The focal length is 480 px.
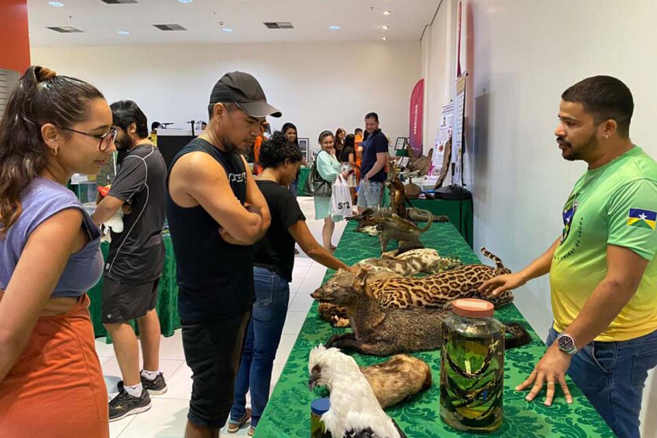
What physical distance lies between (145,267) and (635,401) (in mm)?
2317

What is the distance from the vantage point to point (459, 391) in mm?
1102

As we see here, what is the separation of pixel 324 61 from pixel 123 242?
455 inches

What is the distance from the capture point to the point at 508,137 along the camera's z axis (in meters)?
3.63

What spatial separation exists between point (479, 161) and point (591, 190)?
3.42 meters

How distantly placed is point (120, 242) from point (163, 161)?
1.66 feet

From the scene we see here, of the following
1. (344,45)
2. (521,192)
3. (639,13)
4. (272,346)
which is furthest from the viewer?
(344,45)

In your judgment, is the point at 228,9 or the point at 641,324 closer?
the point at 641,324

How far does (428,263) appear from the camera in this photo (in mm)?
2545

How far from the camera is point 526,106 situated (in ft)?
10.4

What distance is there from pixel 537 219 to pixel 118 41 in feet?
43.4

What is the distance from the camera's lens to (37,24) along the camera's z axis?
10875 millimetres

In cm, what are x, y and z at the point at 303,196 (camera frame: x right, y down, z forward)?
(-61, -56, 1172)

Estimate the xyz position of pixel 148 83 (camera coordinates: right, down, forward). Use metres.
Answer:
(-5.20, -3.94, 13.82)

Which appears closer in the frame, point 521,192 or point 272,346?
point 272,346

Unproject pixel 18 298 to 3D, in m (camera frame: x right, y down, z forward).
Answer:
(-0.63, 0.16, 0.97)

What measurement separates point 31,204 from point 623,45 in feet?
6.99

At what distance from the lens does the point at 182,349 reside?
358 centimetres

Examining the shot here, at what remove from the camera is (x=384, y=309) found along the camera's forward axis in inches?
67.2

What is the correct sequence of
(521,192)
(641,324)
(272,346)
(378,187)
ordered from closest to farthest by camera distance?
(641,324), (272,346), (521,192), (378,187)

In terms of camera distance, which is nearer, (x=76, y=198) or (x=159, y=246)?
(x=76, y=198)

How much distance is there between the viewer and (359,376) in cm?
98

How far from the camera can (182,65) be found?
1363 cm
